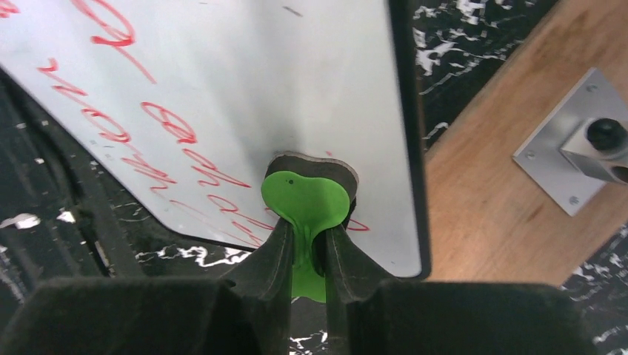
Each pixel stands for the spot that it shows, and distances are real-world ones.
Q: need distance the spot at (351, 55) to the spot at (285, 100)
Answer in a sentence.
A: The distance is about 3.1 centimeters.
Q: Can you estimate how far the spot at (308, 156) is from the spot at (144, 218)? Tell me briefly.
A: approx 19.5 centimeters
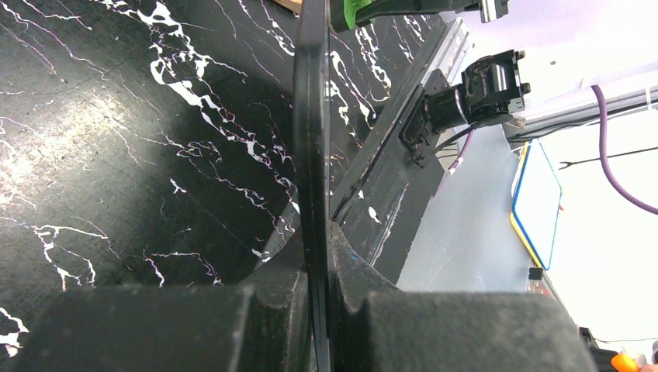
Q: need distance the spot at (315, 125) to the spot at (470, 267)
Answer in a sentence.
A: The distance is about 59.2 centimeters.
Q: Can you estimate how far the spot at (366, 160) is from the spot at (614, 225)? Tell me briefly.
A: approx 267.5 centimeters
